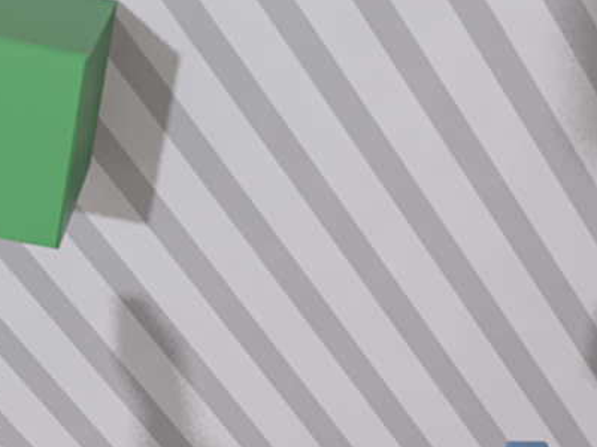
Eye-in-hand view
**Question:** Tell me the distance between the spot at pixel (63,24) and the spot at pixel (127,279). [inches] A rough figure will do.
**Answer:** 3 in

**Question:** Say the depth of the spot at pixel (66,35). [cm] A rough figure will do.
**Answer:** 19 cm

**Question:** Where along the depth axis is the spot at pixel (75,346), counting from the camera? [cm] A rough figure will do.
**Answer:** 26 cm

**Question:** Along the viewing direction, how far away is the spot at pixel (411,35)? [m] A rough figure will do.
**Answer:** 0.23 m

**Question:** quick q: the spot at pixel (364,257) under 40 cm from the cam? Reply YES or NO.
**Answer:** YES

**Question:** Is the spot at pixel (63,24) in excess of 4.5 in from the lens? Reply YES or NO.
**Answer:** YES

